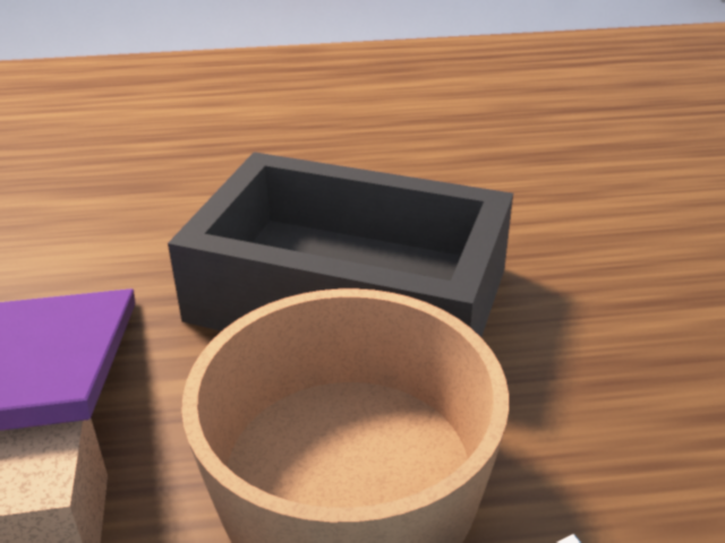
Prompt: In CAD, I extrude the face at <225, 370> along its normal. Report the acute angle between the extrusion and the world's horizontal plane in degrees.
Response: 6

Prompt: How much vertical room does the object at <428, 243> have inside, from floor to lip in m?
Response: 0.024

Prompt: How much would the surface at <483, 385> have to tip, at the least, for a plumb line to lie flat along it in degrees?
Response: 6

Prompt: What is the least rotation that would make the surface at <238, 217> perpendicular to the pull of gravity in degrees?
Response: 90

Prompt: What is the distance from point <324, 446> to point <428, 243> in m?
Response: 0.099

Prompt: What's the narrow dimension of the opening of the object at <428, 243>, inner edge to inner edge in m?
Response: 0.048

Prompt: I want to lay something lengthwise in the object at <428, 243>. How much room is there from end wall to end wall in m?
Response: 0.083

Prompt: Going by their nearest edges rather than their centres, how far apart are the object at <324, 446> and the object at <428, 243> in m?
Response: 0.006

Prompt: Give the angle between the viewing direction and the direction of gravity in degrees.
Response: 54

